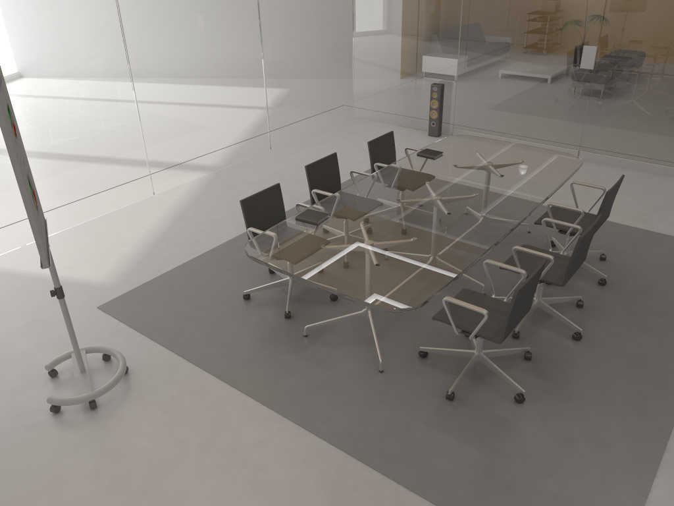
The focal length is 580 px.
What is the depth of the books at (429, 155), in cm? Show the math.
Edge pixels: (417, 151), (441, 156)
Real size ≈ 21.6 cm
Size in the image = √((441 - 417)² + (156 - 151)²) = 25 px
Distance from the camera = focal length · real size / size in the image = 580 · 21.6 / 25 = 501.1 cm
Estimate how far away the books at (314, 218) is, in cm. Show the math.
Edge pixels: (298, 214), (326, 220)
Real size ≈ 20.2 cm
Size in the image = √((326 - 298)² + (220 - 214)²) = 29 px
Distance from the camera = focal length · real size / size in the image = 580 · 20.2 / 29 = 404.0 cm
